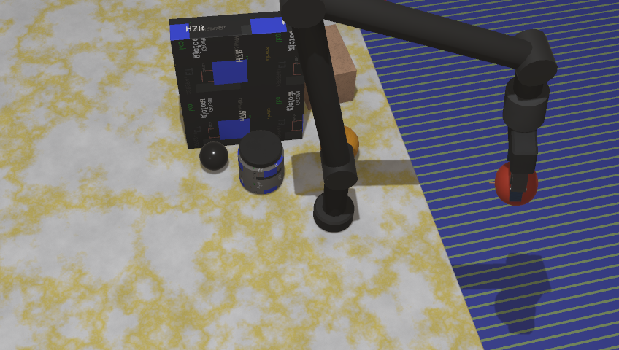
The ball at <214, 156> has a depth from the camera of 4.8 ft.
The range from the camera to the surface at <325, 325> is 4.4 ft.
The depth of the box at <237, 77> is 4.5 ft.
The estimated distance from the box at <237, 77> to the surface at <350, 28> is 1.5 ft.
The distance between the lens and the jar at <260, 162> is 4.6 ft.
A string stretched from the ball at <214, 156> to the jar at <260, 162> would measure 0.4 ft.
